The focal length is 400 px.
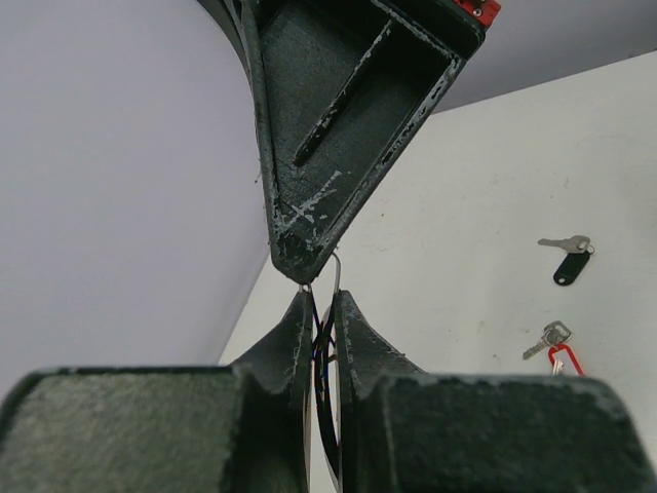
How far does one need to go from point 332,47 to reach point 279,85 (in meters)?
0.020

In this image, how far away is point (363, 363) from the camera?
3.23 inches

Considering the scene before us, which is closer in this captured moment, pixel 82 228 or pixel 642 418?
pixel 642 418

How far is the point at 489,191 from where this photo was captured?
56.0 centimetres

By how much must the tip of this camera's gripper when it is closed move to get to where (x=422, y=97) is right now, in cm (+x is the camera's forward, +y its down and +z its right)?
(-2.8, -6.4, 2.8)

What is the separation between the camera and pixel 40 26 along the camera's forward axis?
58.3 cm

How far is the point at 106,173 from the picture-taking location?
0.641 metres

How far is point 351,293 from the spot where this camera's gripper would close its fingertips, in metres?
0.474

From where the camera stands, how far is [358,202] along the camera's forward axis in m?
0.119

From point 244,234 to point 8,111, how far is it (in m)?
0.416

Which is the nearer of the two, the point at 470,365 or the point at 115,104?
the point at 470,365

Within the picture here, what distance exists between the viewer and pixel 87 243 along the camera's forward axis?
61.9 cm

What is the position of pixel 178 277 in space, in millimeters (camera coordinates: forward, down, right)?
(719, 49, -270)

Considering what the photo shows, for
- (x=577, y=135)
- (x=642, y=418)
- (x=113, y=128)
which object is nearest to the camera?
(x=642, y=418)

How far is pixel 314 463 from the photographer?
6.8 cm

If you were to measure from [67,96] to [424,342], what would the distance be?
2.072ft

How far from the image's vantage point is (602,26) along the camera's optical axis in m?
0.570

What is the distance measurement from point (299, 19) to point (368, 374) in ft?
0.349

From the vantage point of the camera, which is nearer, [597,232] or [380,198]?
[597,232]

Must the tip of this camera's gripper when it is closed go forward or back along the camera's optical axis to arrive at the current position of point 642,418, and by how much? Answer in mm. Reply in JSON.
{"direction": "forward", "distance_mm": 182}

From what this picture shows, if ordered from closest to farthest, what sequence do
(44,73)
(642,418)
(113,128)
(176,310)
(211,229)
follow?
(642,418), (44,73), (113,128), (176,310), (211,229)

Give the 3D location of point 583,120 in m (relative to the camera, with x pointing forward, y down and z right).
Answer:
(0.525, -0.171, 0.336)

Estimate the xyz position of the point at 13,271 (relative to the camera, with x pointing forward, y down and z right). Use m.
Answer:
(0.553, 0.029, -0.438)

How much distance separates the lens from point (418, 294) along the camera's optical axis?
54.1 centimetres

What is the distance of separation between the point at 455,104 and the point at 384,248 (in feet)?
1.133

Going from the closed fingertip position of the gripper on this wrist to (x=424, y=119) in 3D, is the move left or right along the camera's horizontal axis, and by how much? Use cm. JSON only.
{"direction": "right", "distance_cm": 2.8}

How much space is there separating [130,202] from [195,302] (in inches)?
8.18
